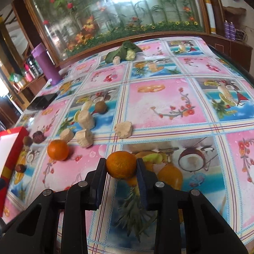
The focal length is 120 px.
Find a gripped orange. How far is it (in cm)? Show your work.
Pixel: (121, 164)
Opposite edges: (105, 164), (136, 165)
Size in pixels = √((136 − 105)² + (165 − 164)²) = 31 px
Physical size ≈ 2.9 cm
Distance = focal length × physical size ÷ size in pixels = 120 × 2.9 ÷ 31 = 11.2 cm
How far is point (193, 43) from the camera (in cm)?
31.5
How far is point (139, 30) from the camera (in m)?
0.89
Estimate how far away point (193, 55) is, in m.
0.29
